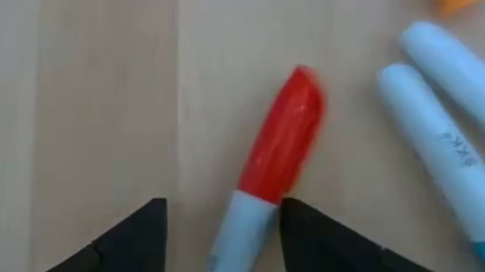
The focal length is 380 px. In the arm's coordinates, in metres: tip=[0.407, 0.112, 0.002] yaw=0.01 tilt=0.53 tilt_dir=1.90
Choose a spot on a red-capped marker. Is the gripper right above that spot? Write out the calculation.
Red-capped marker: at (264, 190)
Spot straight below the gripper: (226, 217)
Offset right in the image ≈ 0.011 m
Offset up in the image ≈ 0.008 m
Image right, in the arm's axes = (cos(yaw), sin(yaw)) = (cos(0.01), sin(0.01)) = (1.000, 0.010)
Image up, in the arm's axes = (-sin(yaw), cos(yaw)) = (-0.010, 1.000)
Move = offset right × image right + offset up × image up = 0.011 × (1.000, 0.010) + 0.008 × (-0.010, 1.000) = (0.011, 0.008) m
Target = tip + move = (0.407, 0.112) + (0.011, 0.008) = (0.418, 0.120) m
Length of the move = √(0.011² + 0.008²) = 0.014 m
Lined up (within 0.02 m)? 0.014 < 0.02, so yes
